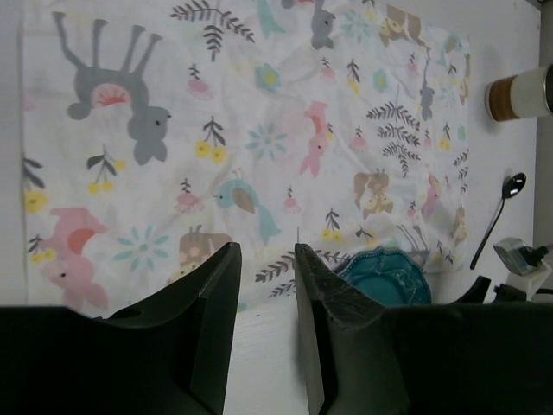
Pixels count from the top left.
Operator: I'd like the distance from the camera to pixel [65, 196].
Robot: ~23.6cm.
Operator: I'd like the distance from the camera to pixel [133, 28].
Robot: ~25.5cm.
Operator: I'd like the distance from the camera to pixel [63, 105].
Robot: ~23.3cm.
Operator: I'd like the distance from the camera to pixel [76, 145].
Robot: ~23.8cm.
Operator: I'd like the distance from the camera to pixel [174, 194].
Robot: ~27.8cm.
Operator: I'd like the distance from the camera to pixel [398, 168].
Robot: ~42.7cm.
Operator: what is distance of pixel [424, 199] to the camera
Robot: ~46.2cm.
Operator: If you measured straight from pixel [63, 105] to pixel [174, 194] with a ruler, what would you get?
Robot: ~9.8cm.
